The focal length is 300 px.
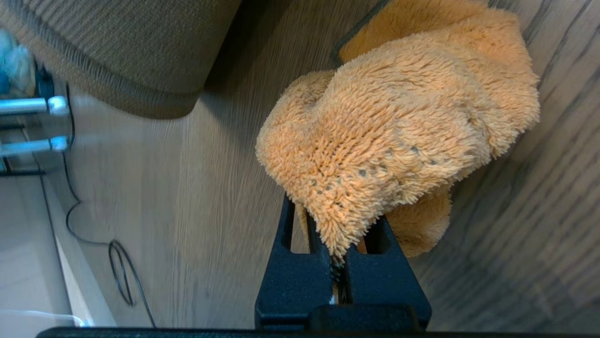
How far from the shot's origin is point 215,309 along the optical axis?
14.69 inches

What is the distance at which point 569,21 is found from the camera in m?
0.11

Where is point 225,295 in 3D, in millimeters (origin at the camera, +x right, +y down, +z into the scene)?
(-88, 144, 347)

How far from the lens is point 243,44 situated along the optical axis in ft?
0.80

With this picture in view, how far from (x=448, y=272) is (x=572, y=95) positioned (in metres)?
0.10

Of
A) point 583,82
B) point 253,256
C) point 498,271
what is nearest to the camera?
point 583,82

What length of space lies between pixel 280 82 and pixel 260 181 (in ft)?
0.29

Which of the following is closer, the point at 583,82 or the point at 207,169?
the point at 583,82

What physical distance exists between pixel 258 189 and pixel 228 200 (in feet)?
0.17

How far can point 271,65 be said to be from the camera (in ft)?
0.75

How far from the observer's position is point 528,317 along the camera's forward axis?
13.2cm

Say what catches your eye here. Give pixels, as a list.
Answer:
- black cable (116,263)
- cloth (398,126)

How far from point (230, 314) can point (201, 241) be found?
0.09 metres

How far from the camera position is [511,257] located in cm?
13.4

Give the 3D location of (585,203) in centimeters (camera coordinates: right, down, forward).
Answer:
(10.9, 1.2, 11.5)

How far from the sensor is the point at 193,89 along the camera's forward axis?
0.22m

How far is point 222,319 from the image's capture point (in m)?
0.36

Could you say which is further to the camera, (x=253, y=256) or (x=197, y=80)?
(x=253, y=256)
